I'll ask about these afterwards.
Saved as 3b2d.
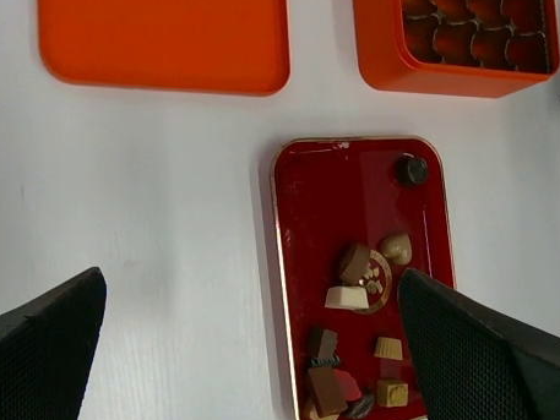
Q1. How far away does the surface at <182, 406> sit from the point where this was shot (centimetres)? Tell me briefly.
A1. Depth: 34.0 cm.

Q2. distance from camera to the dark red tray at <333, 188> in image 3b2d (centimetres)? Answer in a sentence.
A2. The depth is 40.5 cm.

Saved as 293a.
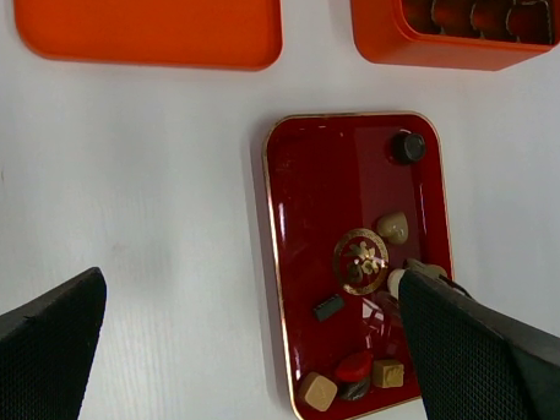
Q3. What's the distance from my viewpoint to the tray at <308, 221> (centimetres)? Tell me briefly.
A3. Depth: 38.2 cm.

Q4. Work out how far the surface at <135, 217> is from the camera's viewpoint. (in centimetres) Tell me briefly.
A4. Looks like 32.8 cm.

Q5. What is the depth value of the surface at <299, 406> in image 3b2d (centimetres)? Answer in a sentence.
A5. The surface at <299, 406> in image 3b2d sits about 36.4 cm away.

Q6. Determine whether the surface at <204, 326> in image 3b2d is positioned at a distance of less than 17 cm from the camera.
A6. no

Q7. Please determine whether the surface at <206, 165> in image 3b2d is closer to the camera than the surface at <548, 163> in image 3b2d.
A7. yes

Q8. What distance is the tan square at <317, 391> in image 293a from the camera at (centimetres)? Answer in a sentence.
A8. It's 36.8 cm away.

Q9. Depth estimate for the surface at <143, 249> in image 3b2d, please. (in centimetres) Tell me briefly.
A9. Roughly 33.9 cm from the viewpoint.

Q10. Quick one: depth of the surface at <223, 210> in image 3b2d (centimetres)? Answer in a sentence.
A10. That's 36.6 cm.

